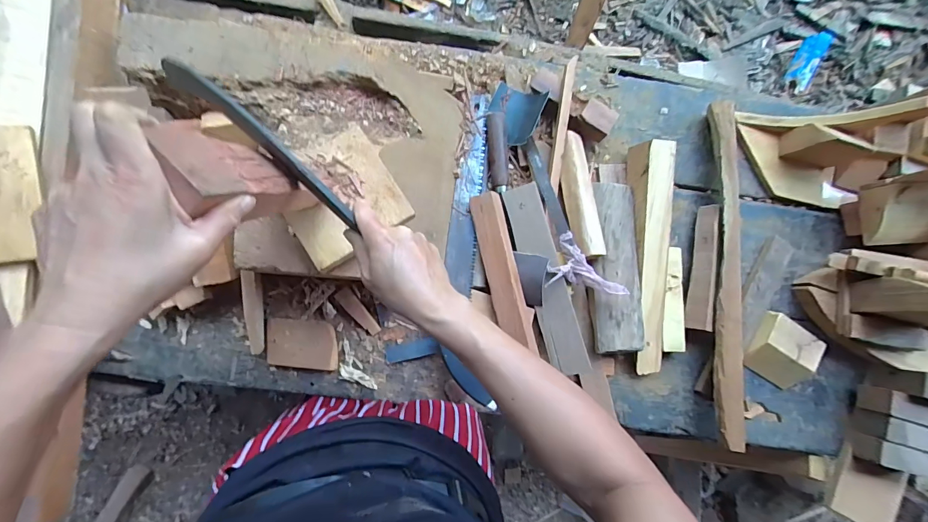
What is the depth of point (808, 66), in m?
1.291
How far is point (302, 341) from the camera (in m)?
0.629
